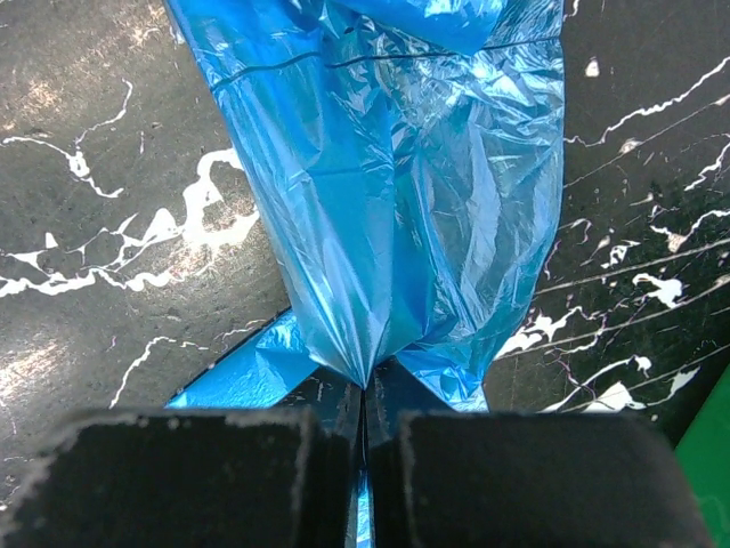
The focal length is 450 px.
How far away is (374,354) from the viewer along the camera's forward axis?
95 mm

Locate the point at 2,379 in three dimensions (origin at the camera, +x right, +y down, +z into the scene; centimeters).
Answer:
(-12.3, 3.4, 14.8)

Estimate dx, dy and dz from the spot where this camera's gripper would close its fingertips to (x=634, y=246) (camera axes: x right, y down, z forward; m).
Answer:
(0.092, -0.031, 0.002)

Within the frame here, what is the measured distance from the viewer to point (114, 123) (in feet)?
0.40

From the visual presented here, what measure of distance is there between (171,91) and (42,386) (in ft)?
0.36

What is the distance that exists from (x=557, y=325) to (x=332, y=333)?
10.0 cm

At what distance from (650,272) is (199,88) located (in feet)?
0.52

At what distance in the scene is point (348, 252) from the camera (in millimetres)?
96

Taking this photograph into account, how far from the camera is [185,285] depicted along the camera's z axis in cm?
14.2

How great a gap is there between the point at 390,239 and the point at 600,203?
8.3cm

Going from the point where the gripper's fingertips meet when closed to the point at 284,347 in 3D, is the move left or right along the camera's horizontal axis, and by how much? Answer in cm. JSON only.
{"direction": "left", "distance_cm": 2.5}

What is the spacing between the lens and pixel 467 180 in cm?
12.3

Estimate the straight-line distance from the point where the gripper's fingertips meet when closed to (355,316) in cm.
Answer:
5.6

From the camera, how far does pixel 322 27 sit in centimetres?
10.8

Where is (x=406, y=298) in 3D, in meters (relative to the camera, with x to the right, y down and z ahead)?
(0.009, 0.005, 0.115)

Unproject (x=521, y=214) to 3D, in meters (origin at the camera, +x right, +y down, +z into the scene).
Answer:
(0.042, -0.018, 0.124)

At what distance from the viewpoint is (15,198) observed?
128 millimetres

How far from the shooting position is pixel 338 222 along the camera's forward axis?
0.10m

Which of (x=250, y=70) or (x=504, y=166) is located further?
(x=504, y=166)

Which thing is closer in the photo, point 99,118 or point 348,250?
point 348,250

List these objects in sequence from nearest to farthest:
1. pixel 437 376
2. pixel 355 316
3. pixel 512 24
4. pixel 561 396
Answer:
pixel 355 316 → pixel 512 24 → pixel 437 376 → pixel 561 396

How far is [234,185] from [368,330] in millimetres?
66

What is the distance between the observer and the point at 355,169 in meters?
0.10

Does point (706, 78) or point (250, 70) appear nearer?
point (250, 70)

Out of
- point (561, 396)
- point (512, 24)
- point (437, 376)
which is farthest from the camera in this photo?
point (561, 396)

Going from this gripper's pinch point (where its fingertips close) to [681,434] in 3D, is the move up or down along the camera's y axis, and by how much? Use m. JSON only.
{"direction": "down", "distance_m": 0.046}
